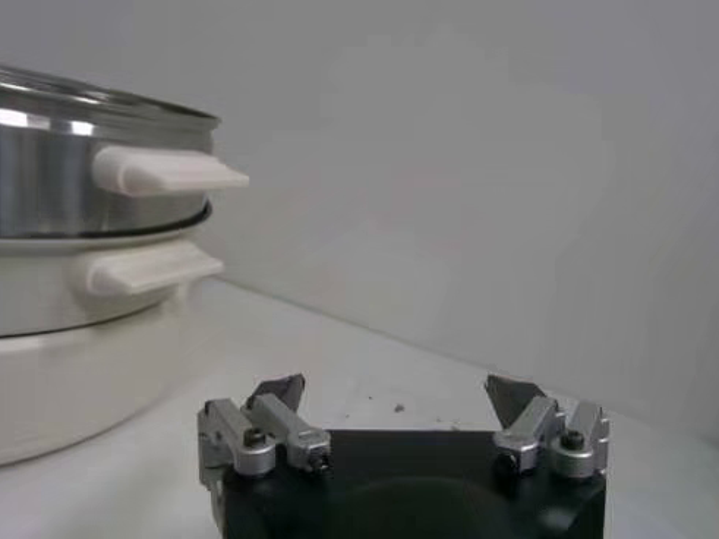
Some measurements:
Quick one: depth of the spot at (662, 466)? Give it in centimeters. 44.1
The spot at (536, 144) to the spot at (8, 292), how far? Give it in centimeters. 46.8
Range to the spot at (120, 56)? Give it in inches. 25.8
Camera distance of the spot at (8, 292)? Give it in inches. 9.8
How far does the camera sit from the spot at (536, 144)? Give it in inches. 19.7
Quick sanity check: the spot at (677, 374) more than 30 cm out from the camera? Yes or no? Yes.
